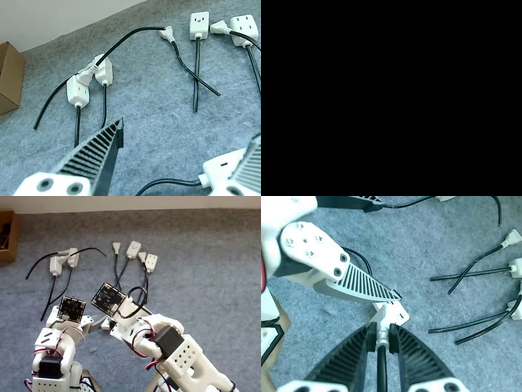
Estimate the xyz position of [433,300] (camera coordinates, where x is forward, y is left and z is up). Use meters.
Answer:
(0.269, -0.055, -0.009)

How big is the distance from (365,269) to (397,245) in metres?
0.063

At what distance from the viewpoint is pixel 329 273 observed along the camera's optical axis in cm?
12.4

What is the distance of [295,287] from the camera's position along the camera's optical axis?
24.0 centimetres

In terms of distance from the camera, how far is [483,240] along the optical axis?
1.010ft

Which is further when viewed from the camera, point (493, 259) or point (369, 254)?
point (493, 259)

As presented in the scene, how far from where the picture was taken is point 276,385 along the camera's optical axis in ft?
0.696

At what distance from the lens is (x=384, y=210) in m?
0.288

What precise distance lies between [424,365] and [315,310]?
0.624 ft

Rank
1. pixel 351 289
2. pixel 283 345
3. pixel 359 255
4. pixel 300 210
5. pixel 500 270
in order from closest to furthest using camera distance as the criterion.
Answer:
pixel 300 210
pixel 351 289
pixel 283 345
pixel 359 255
pixel 500 270

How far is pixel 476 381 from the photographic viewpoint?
0.253 meters

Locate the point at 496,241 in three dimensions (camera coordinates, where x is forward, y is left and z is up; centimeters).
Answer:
(31.2, -16.9, 9.0)

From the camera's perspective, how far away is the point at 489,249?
1.004 feet

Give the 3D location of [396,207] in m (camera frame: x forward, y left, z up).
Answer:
(0.293, -0.001, 0.138)

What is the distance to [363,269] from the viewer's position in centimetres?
26.2

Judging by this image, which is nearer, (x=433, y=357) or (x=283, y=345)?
(x=433, y=357)

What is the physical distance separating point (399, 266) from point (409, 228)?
67mm

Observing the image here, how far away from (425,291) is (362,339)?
17.6cm

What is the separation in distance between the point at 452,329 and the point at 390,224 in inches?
7.24

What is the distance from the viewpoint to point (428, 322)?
260mm

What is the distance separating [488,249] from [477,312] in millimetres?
109

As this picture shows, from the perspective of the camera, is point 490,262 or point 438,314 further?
point 490,262

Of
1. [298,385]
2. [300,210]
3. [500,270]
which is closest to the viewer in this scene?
[298,385]
